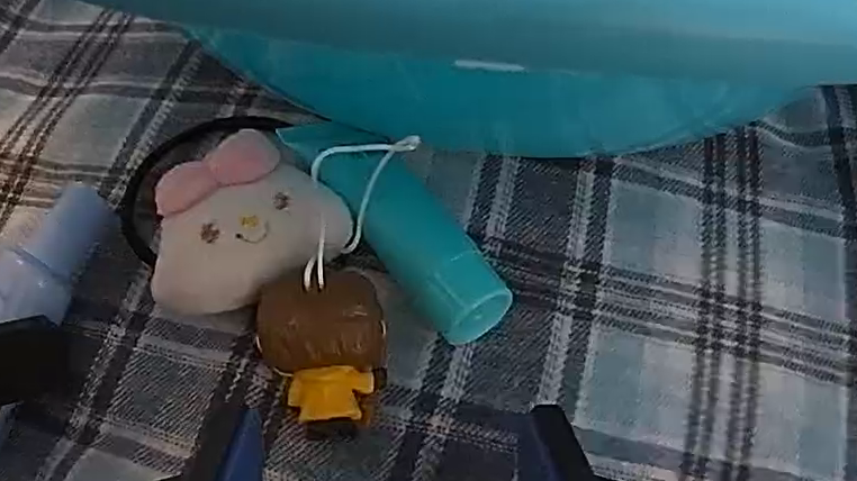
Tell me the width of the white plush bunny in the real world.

From the image, the width of the white plush bunny is estimated at 4.0 centimetres.

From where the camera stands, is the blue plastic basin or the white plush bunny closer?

For the blue plastic basin versus the white plush bunny, closer to the camera is the blue plastic basin.

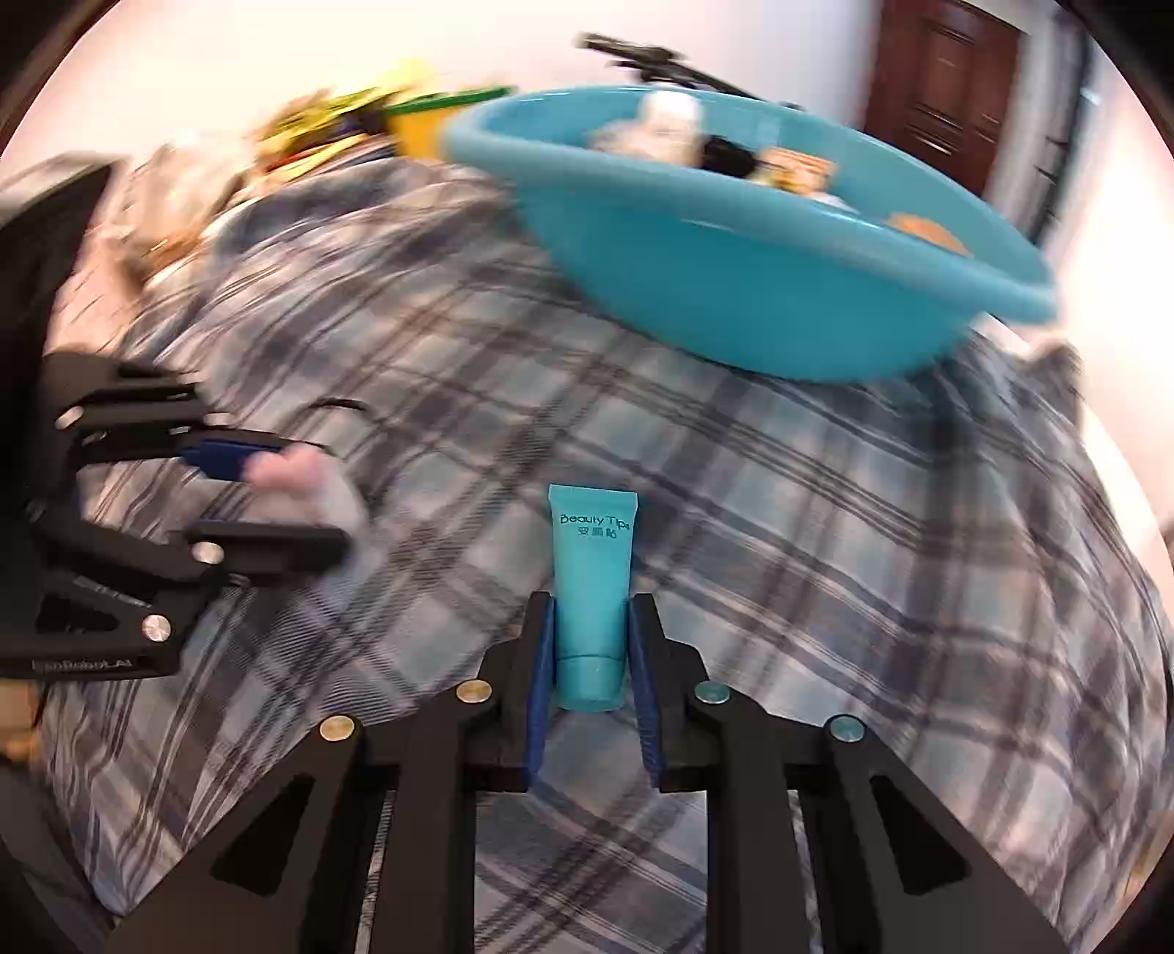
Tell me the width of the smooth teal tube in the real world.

From the image, the width of the smooth teal tube is estimated at 1.9 centimetres.

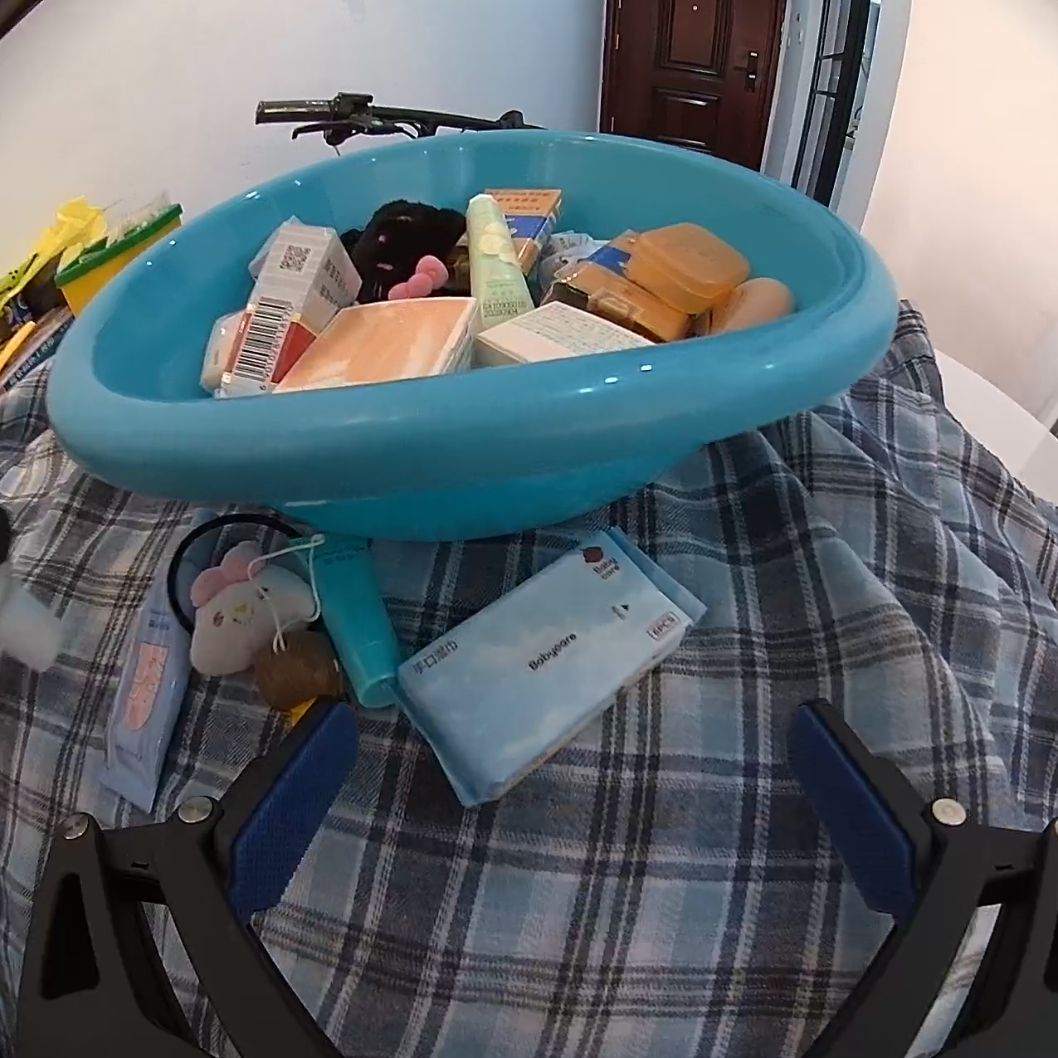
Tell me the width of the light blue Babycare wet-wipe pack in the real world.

From the image, the width of the light blue Babycare wet-wipe pack is estimated at 4.1 centimetres.

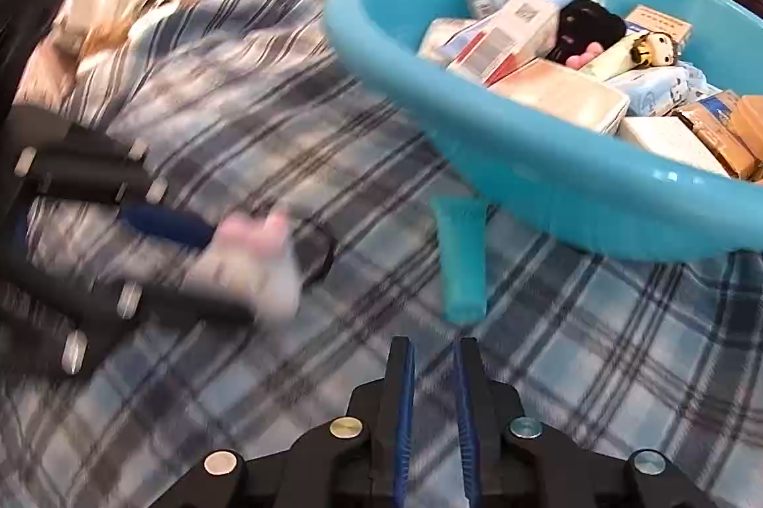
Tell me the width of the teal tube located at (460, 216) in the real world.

From the image, the width of the teal tube located at (460, 216) is estimated at 2.0 centimetres.

